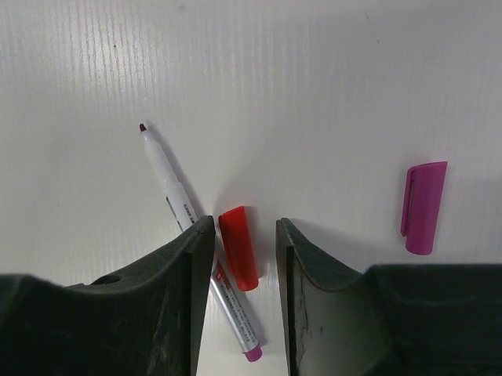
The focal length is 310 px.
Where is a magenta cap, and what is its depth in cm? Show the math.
Position in the image: (423, 207)
Edges: (413, 253), (428, 163)
Span in the image = √((428 - 413)² + (253 - 163)²) = 91 px
Physical span ≈ 4.1 cm
Distance from the camera = focal length · physical span / span in the image = 310 · 4.1 / 91 = 14.0 cm
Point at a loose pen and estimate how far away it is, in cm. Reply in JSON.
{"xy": [176, 200], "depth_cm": 15.4}
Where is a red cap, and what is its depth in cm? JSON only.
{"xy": [239, 258], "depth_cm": 14.9}
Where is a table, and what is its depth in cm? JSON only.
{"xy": [353, 78], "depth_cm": 13.5}
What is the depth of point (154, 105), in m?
0.15
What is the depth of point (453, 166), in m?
0.14
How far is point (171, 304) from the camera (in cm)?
7.5
